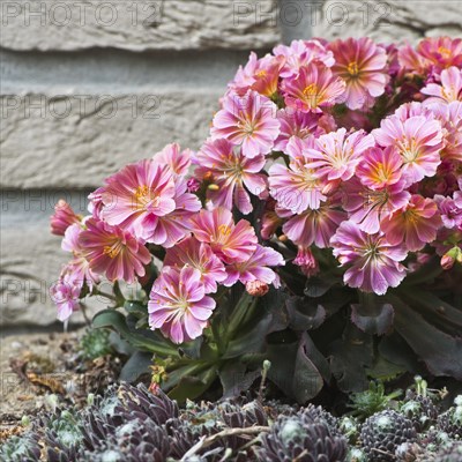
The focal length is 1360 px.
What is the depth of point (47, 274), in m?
0.770
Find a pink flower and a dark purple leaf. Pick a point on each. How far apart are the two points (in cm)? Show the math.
Pink flower: at (139, 198), depth: about 61.1 cm
Dark purple leaf: at (373, 318), depth: about 61.4 cm
Difference in the image plane: about 11.9 cm
Depth difference = 61.4 - 61.1 = 0.3 cm
Distance = sqrt(difference in the image plane^2 + depth difference^2) = sqrt(11.9^2 + 0.3^2) = 11.9 cm
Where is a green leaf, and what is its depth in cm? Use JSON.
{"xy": [132, 334], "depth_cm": 64.5}
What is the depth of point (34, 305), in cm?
77.5
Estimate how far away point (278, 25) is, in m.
0.756
